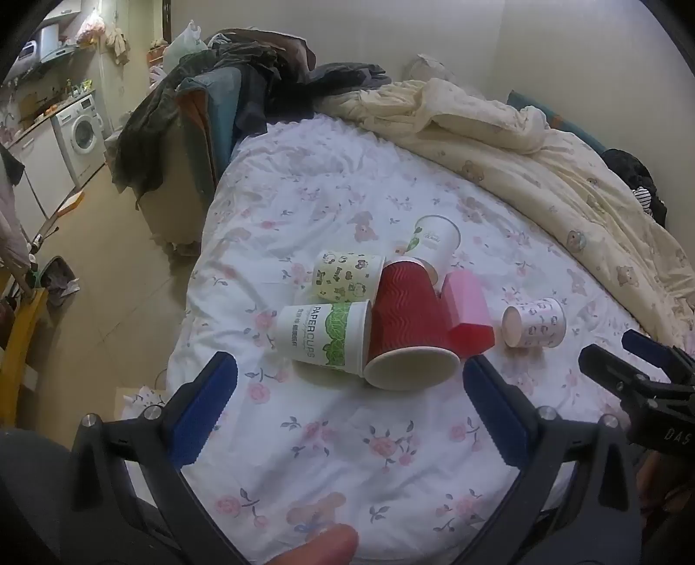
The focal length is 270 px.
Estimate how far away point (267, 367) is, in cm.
24.3
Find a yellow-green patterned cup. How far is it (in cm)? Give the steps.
Location: (345, 278)
Edges: (313, 275), (380, 279)
Size in pixels = sqrt((380 - 313)^2 + (279 - 275)^2) = 67 px
Physical size: about 7.0 cm
Depth = focal length * physical size / size in pixels = 270 * 7.0 / 67 = 28.2 cm
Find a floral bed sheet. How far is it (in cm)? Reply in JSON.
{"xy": [348, 456], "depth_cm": 20.0}
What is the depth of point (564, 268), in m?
0.391
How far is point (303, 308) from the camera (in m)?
0.243
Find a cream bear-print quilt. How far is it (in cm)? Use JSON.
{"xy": [543, 165], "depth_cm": 58.1}
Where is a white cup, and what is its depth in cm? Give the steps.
Location: (435, 244)
Edges: (410, 238), (452, 259)
Size in pixels = sqrt((452 - 410)^2 + (259 - 238)^2) = 47 px
Physical size: about 6.1 cm
Depth = focal length * physical size / size in pixels = 270 * 6.1 / 47 = 35.0 cm
